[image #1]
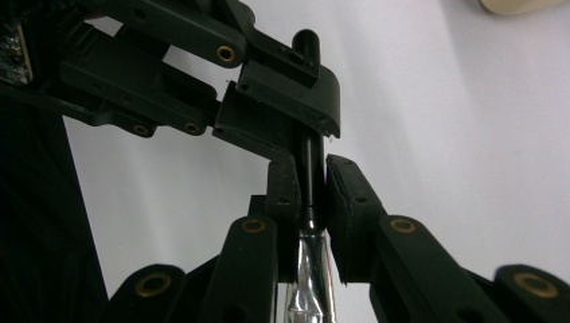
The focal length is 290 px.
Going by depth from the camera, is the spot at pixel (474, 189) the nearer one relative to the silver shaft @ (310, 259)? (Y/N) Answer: N
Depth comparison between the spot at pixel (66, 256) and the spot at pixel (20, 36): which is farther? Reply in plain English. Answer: Of the two, the spot at pixel (66, 256) and the spot at pixel (20, 36), the farther is the spot at pixel (66, 256).
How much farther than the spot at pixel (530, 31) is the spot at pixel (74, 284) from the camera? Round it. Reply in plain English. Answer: The camera's distance to the spot at pixel (74, 284) is greater than its distance to the spot at pixel (530, 31) by 9 cm.
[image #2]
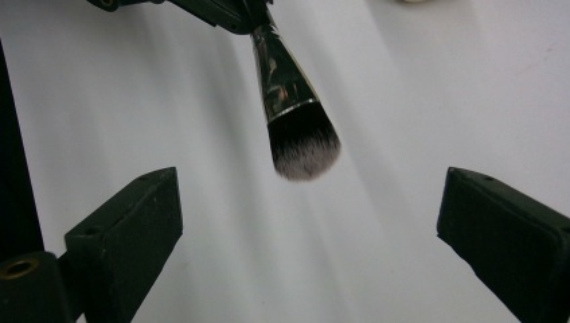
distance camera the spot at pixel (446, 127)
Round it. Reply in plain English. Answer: Relative to the camera, the spot at pixel (446, 127) sits at a depth of 22 cm.
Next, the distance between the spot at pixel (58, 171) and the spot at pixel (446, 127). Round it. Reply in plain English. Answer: The spot at pixel (446, 127) lies at a distance from the spot at pixel (58, 171) of about 27 cm.
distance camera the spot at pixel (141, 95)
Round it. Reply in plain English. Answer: The estimated depth of the spot at pixel (141, 95) from the camera is 20 cm.
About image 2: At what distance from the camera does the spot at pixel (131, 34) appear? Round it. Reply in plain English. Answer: The picture puts the spot at pixel (131, 34) at a depth of 21 cm.
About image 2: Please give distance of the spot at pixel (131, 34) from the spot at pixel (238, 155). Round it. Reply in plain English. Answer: distance from the spot at pixel (131, 34) to the spot at pixel (238, 155) is roughly 12 cm
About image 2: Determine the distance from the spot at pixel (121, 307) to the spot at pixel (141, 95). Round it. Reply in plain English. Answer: As the crow flies, the spot at pixel (121, 307) to the spot at pixel (141, 95) is 17 cm.
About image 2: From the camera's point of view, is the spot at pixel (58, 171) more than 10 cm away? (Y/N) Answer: Y
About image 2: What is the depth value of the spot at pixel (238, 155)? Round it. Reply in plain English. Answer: From the lens, the spot at pixel (238, 155) is about 20 cm away.
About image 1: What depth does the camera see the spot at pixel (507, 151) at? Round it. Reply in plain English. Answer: From the lens, the spot at pixel (507, 151) is about 19 cm away.
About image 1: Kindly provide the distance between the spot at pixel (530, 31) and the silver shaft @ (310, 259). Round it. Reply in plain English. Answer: The distance from the spot at pixel (530, 31) to the silver shaft @ (310, 259) is 22 cm.
